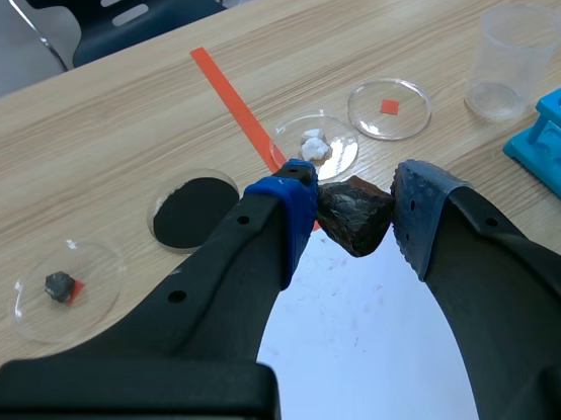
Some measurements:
Q: For this photo, is the small dark stone or the dark brown mineral closer to the camera? Tell me briefly.
A: The dark brown mineral is closer to the camera.
Q: How far should the jaws open to grab the small dark stone? Round it. Tell me briefly.
A: Roughly 2 cm.
Q: Please estimate how far the dark brown mineral at (353, 217) lies from the small dark stone at (59, 286). Round it. Tell me briefly.
A: Looks like 30 cm.
